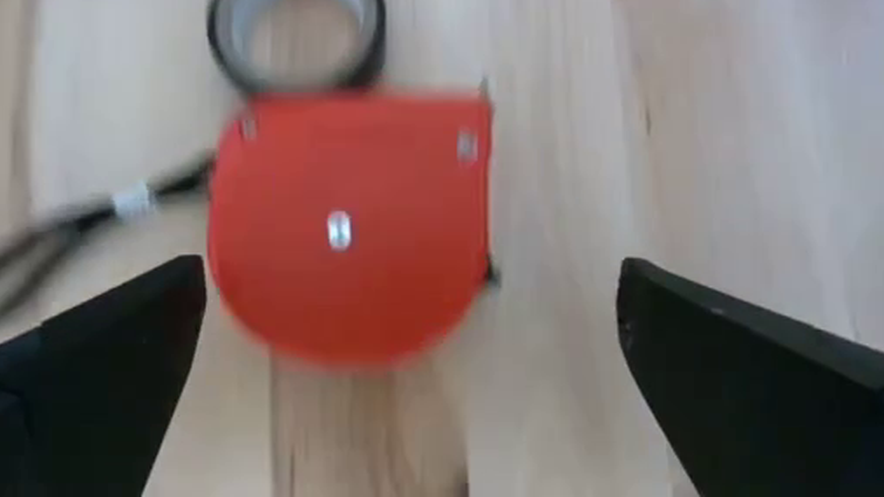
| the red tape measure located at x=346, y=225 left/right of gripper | left |
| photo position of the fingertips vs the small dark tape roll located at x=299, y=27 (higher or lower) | lower |
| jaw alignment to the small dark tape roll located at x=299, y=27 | left: 0.03 meters; up: 0.04 meters |
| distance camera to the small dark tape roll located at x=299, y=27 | 0.15 meters |
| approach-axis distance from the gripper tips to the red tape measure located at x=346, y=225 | 0.01 meters |
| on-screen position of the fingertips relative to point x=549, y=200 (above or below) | below |
